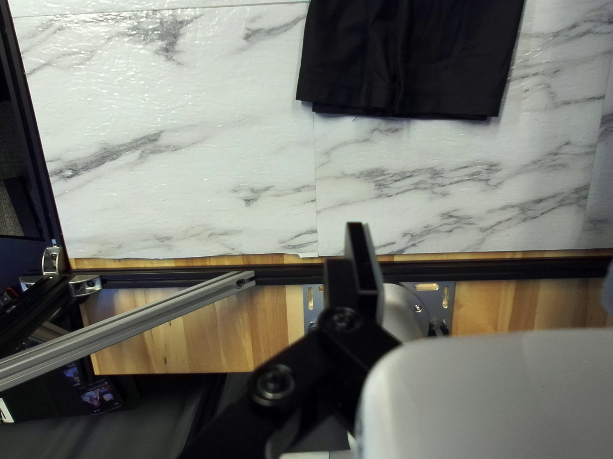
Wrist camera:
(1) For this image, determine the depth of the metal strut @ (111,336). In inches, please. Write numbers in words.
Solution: Seventeen inches.
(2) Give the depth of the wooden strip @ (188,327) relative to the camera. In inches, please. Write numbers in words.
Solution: Twenty-three inches.
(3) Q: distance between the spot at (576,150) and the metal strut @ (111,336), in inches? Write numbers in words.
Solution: Twenty-one inches.
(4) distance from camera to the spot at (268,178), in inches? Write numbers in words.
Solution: Twenty inches.
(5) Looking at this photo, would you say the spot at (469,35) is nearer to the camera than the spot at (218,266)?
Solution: Yep.
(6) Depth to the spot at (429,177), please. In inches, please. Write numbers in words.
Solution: Twenty inches.
